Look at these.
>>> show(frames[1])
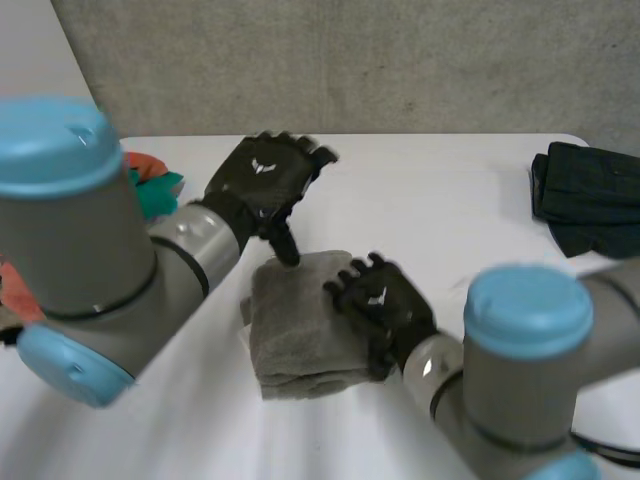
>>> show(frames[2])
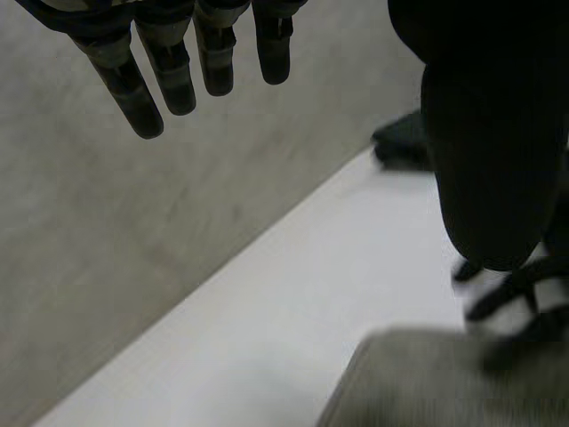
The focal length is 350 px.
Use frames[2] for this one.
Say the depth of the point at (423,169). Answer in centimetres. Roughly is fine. Close to 63 cm.
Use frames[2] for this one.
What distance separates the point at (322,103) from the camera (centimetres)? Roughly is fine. Its depth is about 90 cm.
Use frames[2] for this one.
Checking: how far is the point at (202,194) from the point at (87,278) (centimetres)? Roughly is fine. Just about 26 cm.
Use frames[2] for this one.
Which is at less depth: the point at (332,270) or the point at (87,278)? The point at (332,270) is closer.
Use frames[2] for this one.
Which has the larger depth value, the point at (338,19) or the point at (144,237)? The point at (338,19) is further away.
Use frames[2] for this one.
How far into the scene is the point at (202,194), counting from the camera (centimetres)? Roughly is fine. Estimated at 71 cm.
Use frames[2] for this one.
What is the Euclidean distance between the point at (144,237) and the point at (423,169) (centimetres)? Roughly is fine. It's about 53 cm.
